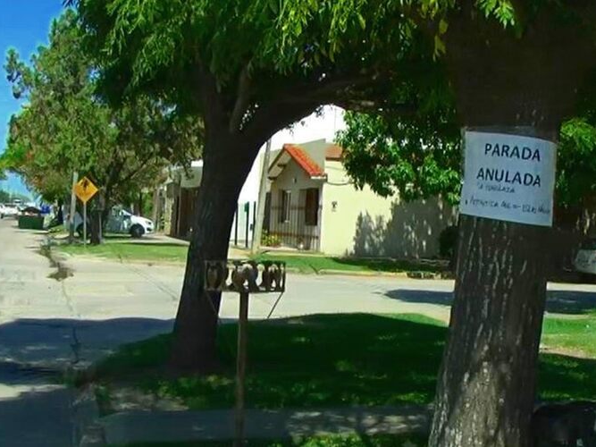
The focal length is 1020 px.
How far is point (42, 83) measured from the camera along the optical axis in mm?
38266

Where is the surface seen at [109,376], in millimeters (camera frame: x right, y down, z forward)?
(-2007, 1632, 10819)

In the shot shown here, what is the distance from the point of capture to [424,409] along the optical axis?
29.3 feet

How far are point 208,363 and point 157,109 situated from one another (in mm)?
25305

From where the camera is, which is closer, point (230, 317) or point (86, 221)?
point (230, 317)

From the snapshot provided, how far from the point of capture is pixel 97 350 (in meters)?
13.7

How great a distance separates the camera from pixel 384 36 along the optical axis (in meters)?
6.17

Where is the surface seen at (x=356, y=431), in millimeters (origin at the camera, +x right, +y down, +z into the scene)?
(462, 1652, 8088)

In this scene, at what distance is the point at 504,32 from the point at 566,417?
2.05m

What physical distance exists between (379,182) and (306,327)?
53.2 ft

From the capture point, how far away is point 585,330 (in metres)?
16.7

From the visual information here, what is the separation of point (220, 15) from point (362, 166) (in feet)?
77.6

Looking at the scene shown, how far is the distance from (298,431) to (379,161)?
2245 cm

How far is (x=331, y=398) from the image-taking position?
9.28 metres

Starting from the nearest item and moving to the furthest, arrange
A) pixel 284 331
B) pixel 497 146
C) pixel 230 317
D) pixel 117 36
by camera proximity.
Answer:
pixel 497 146 → pixel 117 36 → pixel 284 331 → pixel 230 317

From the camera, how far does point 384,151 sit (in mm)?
29294

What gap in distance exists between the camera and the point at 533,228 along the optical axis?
4.86m

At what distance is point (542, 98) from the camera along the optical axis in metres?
4.90

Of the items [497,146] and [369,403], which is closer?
[497,146]

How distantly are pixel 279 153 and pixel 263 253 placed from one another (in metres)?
6.98

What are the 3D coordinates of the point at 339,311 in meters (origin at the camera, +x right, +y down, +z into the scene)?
(0.81, 1.73, 19.94)

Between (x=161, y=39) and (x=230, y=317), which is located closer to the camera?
(x=161, y=39)

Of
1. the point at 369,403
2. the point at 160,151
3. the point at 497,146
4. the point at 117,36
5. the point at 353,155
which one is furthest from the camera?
the point at 160,151
